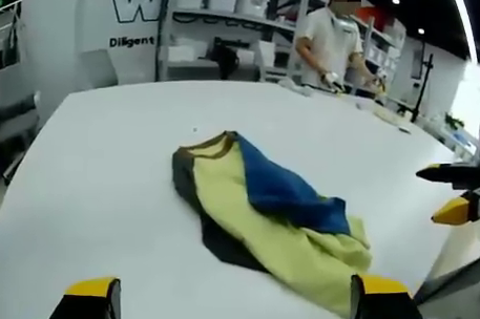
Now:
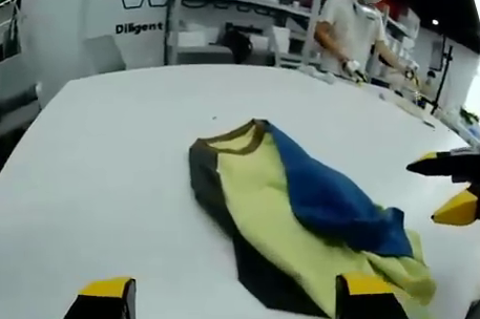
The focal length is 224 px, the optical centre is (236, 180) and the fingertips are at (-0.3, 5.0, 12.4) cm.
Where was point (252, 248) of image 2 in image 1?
[216, 224]
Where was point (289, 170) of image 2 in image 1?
[248, 170]
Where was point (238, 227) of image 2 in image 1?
[206, 208]
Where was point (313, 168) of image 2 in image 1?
[269, 168]
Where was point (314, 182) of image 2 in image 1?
[268, 178]
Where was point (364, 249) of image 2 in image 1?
[304, 226]
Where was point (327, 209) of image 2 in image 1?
[276, 197]
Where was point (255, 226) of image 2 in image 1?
[219, 209]
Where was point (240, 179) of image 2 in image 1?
[210, 177]
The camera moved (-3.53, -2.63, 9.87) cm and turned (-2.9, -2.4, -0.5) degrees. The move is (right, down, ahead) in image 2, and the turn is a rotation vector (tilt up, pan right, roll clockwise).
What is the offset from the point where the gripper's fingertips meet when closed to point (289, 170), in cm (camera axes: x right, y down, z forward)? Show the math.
Match in image 1: (248, 170)
Lens distortion: small
With the camera's turn undone = (248, 170) rotated by (2.9, 2.4, 0.5) degrees = (258, 159)
Parallax in x = 258 - 289 = -31 px
Pixels from centre = 258 - 236 = 22 px
Depth = (focal length * move right - pixels from centre * move ahead) / parallax = (224 * (-3.53) - 22 * 9.87) / (-31) = (-790.72 - 217.14) / (-31) = -1007.86 / (-31) = 32.5 cm
Right of the camera: about 7.9 cm
Down from the camera: about -1.5 cm
From the fingertips = (right, down, depth) - fingertips = (7.9, -1.5, 32.5) - (-0.3, 5.0, 12.4) = (8.2, -6.5, 20.1) cm
Between the fingers? no
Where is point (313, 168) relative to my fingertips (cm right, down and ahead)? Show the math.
Match in image 1: (269, 168)
Lens distortion: too large to triangulate
Depth by eye: about 31.5 cm
Right of the camera: about 11.4 cm
Down from the camera: about -1.8 cm
From the fingertips = (right, down, depth) - fingertips = (11.4, -1.8, 31.5) - (-0.3, 5.0, 12.4) = (11.7, -6.8, 19.1) cm
Between the fingers? no
